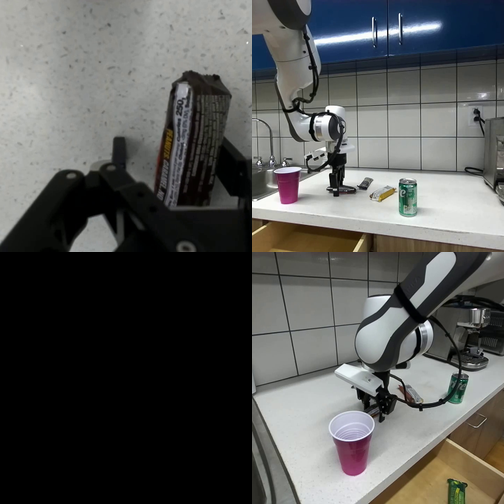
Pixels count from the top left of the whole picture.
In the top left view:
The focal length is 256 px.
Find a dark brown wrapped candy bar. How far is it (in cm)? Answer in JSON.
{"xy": [193, 147], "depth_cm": 13.9}
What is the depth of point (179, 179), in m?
0.148
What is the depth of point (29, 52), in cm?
14.5
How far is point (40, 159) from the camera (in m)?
0.167
